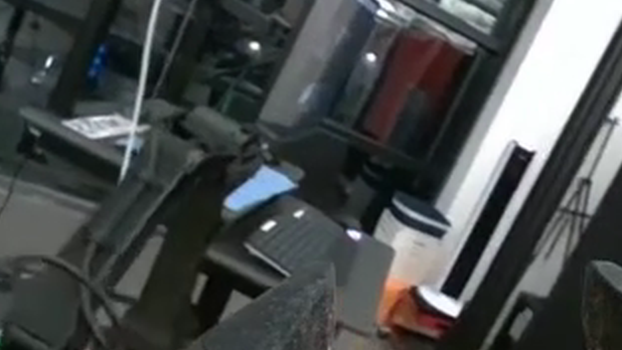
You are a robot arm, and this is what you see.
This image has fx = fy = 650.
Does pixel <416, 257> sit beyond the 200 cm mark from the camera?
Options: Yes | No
Yes
